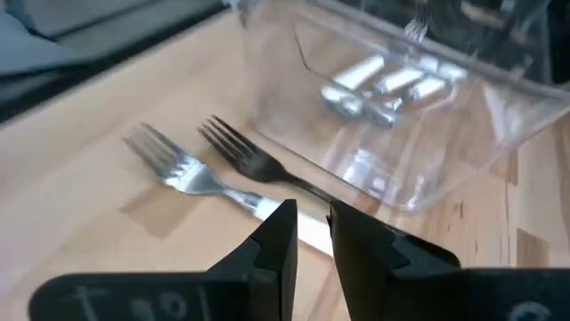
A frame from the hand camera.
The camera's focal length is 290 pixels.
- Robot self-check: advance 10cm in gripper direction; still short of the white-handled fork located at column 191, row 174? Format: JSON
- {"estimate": false}
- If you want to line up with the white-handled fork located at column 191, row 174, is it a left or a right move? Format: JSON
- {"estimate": "left"}
